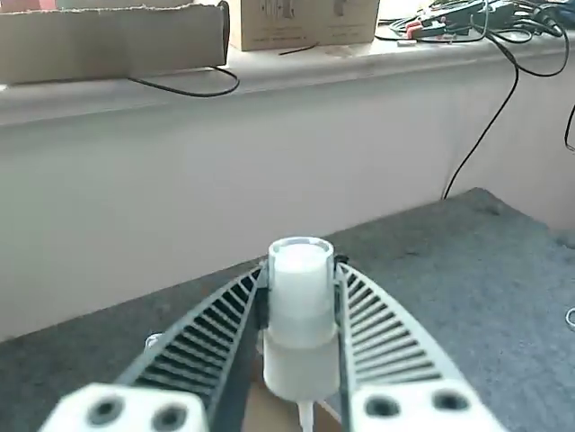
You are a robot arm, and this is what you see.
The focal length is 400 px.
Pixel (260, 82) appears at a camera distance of 44 cm.
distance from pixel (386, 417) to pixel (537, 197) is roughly 94 cm
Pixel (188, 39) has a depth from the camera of 36 cm.
